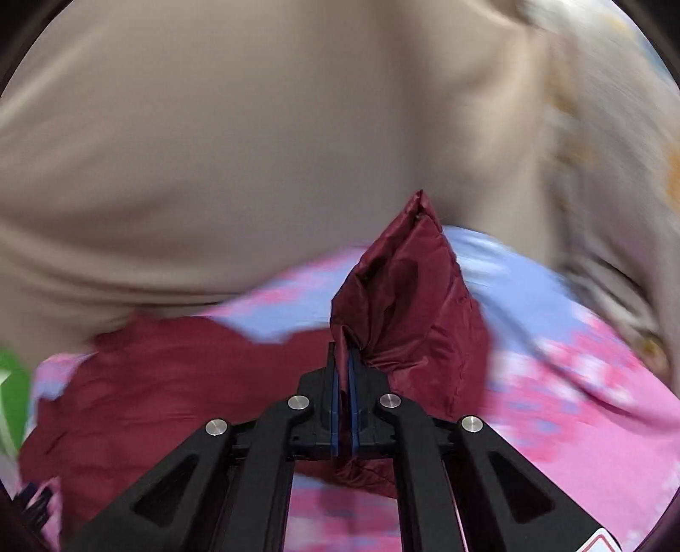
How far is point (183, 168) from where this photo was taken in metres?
0.257

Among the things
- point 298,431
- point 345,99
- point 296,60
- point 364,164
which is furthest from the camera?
point 364,164

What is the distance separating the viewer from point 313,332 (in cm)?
30.9

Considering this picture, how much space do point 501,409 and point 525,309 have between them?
4.25 inches

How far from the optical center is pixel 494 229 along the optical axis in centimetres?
28.8

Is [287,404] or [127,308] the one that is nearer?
[287,404]

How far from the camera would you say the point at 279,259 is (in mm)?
397

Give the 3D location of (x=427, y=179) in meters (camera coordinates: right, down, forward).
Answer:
(0.121, -0.142, 0.328)

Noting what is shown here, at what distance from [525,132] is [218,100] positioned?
15.12 inches

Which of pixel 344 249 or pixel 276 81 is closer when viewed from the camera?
pixel 276 81

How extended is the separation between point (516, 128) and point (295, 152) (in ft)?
0.962

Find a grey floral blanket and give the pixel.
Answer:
[608, 170]

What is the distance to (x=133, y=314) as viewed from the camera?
0.354 metres

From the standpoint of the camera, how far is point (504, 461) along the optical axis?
0.154 feet

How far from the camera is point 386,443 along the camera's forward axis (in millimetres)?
64

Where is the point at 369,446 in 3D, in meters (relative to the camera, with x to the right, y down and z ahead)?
(0.009, 0.046, 0.064)

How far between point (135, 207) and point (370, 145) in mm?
324

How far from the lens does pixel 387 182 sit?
36.6 centimetres
